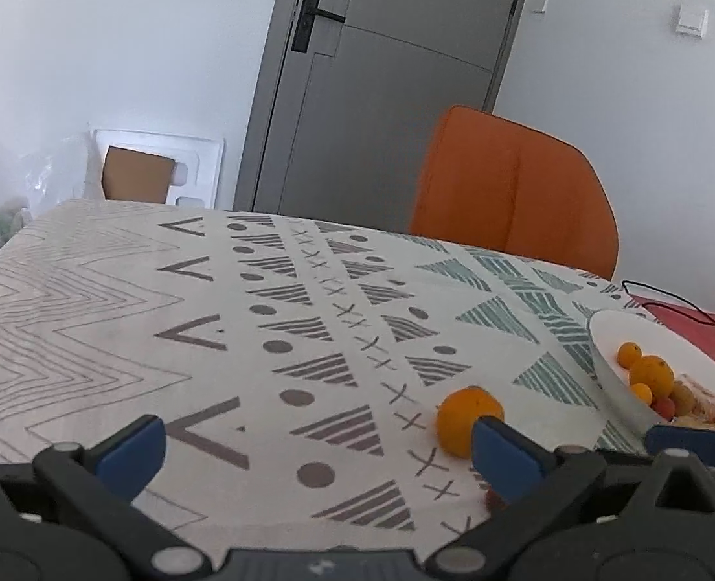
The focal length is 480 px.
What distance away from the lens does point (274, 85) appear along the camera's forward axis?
4.899 ft

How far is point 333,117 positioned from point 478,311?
1356 mm

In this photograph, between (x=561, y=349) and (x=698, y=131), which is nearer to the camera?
(x=561, y=349)

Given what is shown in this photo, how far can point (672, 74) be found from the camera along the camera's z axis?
3.117 ft

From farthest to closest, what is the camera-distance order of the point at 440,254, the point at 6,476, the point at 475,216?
the point at 475,216, the point at 440,254, the point at 6,476

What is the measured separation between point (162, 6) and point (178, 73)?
244 mm

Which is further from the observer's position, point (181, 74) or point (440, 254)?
point (181, 74)

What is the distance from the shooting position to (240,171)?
1.606m

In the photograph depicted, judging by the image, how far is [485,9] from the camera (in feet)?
5.038

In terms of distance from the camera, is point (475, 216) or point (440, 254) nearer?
point (440, 254)

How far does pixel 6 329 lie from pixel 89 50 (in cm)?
146.5

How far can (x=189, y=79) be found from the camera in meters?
1.411

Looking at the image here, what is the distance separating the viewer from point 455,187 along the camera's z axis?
752 mm

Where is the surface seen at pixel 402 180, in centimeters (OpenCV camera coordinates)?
(17.3, -41.6, 179.1)

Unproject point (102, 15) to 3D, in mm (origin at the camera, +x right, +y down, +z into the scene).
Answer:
(-803, -904, 1209)

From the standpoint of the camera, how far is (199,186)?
157.0cm

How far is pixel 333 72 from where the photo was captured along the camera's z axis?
1.524 meters

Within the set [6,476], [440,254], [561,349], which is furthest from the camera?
[440,254]

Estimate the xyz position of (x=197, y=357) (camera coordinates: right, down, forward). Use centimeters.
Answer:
(-9.0, 3.8, 25.9)

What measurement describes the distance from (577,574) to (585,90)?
1.535 m

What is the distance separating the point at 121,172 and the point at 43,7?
66.6 cm

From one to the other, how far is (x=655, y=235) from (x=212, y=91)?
1390mm

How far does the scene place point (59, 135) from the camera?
1.351m
